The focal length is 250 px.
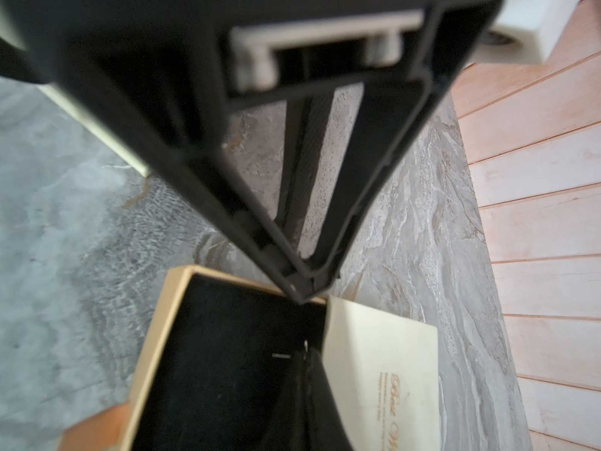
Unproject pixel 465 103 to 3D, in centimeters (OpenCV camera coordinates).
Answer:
(25.4, -17.5, 37.8)

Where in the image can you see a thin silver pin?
[281,355]

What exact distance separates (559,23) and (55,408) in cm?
19.1

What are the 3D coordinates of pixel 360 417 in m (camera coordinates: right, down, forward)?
(0.027, 0.080, 0.113)

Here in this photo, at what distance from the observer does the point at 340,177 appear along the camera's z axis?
6.4 centimetres

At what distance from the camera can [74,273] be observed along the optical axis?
0.090 m

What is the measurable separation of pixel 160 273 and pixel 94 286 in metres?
0.021

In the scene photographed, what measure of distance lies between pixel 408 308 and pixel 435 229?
0.317 feet

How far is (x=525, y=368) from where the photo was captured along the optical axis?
34.3 cm

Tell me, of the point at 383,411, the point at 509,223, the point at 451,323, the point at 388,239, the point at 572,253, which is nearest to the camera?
the point at 383,411

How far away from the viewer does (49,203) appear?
0.089 meters

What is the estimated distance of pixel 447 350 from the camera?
227 mm

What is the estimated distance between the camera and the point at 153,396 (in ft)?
0.279

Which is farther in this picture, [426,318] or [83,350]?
[426,318]

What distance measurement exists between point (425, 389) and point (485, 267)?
253mm

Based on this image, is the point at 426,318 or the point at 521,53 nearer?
the point at 521,53

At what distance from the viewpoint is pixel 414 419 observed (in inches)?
5.11

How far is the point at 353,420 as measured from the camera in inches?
4.36
